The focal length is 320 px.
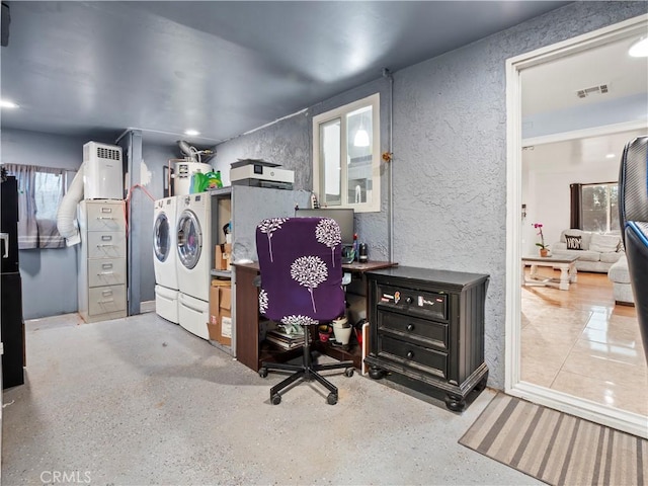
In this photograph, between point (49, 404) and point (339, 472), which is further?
point (49, 404)

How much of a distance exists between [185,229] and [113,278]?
1.50 meters

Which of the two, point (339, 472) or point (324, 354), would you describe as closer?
point (339, 472)

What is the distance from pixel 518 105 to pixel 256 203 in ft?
7.21

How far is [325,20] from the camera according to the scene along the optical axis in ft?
6.77

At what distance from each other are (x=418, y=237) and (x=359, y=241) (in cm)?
61

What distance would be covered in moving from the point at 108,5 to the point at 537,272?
7972 mm

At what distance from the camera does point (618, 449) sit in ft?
5.39

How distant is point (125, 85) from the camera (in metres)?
3.00

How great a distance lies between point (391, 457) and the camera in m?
1.61

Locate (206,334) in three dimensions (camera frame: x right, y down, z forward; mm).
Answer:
(-1181, 918, 3232)

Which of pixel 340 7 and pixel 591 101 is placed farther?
pixel 591 101

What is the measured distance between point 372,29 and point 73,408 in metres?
3.13

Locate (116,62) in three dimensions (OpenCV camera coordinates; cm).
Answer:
(-166, -145, 259)

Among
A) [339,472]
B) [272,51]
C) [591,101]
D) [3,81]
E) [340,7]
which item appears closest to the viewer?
[339,472]

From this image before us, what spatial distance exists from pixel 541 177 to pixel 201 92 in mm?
9207

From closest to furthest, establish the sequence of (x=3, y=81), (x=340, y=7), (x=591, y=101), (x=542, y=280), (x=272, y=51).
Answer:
(x=340, y=7)
(x=272, y=51)
(x=3, y=81)
(x=591, y=101)
(x=542, y=280)

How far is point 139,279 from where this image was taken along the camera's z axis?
14.2ft

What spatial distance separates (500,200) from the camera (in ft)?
7.27

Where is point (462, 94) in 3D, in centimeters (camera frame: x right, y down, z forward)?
(102, -110, 238)

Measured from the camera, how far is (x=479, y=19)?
2.07 m

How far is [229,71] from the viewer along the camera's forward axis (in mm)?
2766

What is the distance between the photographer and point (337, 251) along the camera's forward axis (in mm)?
2133
